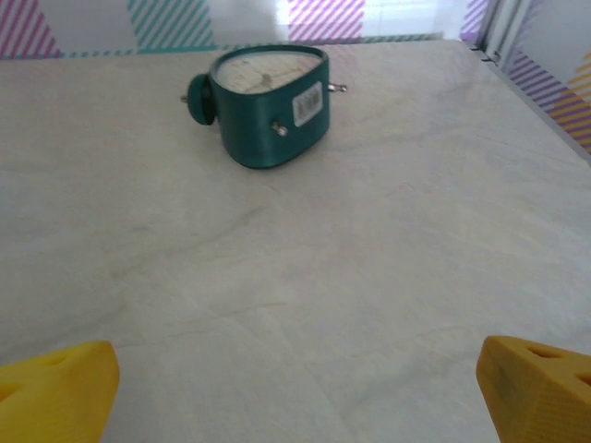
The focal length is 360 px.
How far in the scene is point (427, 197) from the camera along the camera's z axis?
238mm

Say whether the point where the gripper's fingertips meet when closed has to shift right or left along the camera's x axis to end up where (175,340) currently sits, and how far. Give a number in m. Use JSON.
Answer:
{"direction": "left", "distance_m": 0.057}

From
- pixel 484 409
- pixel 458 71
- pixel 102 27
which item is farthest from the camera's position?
pixel 102 27

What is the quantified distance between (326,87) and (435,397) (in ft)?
0.647

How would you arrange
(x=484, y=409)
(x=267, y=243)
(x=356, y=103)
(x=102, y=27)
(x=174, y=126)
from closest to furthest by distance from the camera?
(x=484, y=409) < (x=267, y=243) < (x=174, y=126) < (x=356, y=103) < (x=102, y=27)

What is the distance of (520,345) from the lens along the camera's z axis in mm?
83

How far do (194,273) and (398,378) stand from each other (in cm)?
11.5

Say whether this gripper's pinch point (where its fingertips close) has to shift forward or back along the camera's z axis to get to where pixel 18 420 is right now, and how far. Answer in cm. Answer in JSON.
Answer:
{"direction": "back", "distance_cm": 2.9}

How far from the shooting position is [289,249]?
209mm

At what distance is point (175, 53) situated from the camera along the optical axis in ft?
1.261

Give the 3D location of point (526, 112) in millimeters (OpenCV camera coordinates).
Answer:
(203, -96, 310)

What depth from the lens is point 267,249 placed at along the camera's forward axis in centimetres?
20.9

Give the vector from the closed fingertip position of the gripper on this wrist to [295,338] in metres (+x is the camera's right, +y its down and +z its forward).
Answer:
(0.001, 0.020, 0.081)

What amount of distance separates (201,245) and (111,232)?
5.7 centimetres

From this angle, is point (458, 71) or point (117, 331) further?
point (458, 71)

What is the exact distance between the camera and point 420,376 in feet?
0.533

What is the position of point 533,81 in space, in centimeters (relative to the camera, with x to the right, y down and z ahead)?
(27.4, -16.0, 40.7)

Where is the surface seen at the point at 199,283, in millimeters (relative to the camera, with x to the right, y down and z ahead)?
(-49, 33, 194)

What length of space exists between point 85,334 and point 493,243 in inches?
8.93

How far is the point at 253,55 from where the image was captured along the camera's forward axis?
26.1 centimetres

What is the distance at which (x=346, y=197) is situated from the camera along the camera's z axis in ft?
0.781

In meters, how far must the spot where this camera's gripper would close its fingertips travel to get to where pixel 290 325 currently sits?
0.087

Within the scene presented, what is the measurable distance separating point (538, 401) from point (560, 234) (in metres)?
0.186

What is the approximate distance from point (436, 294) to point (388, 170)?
0.330ft

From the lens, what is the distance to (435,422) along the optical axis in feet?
0.491

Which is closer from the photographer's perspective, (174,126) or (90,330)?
(90,330)
